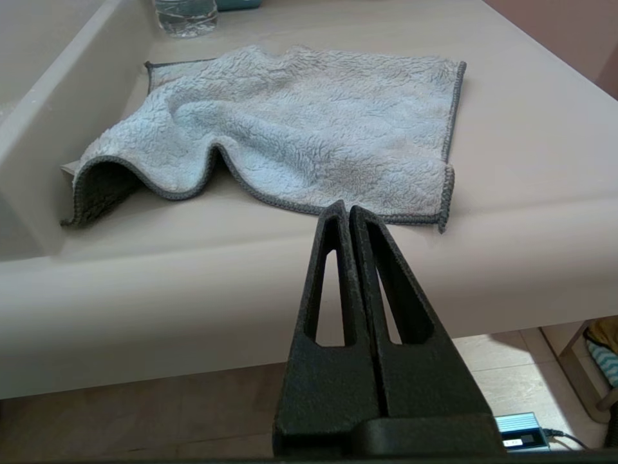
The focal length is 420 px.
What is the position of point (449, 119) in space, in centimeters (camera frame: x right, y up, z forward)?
(9.9, 7.9, 29.0)

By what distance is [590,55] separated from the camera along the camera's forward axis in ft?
2.040

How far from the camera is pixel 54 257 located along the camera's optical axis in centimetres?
22.2

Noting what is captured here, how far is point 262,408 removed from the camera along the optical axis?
925 millimetres

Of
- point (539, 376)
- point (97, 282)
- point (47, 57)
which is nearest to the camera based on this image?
point (97, 282)

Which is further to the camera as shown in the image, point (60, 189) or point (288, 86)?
point (288, 86)

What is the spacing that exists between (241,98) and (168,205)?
0.366ft

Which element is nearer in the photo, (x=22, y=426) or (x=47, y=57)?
(x=47, y=57)

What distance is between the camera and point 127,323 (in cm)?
20.7

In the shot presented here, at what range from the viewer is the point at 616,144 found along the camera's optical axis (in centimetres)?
25.5

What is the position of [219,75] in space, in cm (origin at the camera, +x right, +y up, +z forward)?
(-6.6, 11.5, 31.0)

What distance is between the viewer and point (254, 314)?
21.0 centimetres

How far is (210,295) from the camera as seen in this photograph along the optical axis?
0.207 m

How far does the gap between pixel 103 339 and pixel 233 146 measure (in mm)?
128

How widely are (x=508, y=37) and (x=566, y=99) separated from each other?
0.121m

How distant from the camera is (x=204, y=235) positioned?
0.228 metres

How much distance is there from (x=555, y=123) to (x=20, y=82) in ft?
1.692

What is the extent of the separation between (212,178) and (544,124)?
227mm

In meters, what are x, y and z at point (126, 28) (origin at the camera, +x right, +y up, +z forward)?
(-0.159, 0.177, 0.366)

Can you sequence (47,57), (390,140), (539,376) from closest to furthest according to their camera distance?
(390,140) → (47,57) → (539,376)

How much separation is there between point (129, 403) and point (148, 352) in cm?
87.9

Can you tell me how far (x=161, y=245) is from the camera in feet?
0.737

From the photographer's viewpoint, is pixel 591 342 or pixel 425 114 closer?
pixel 425 114
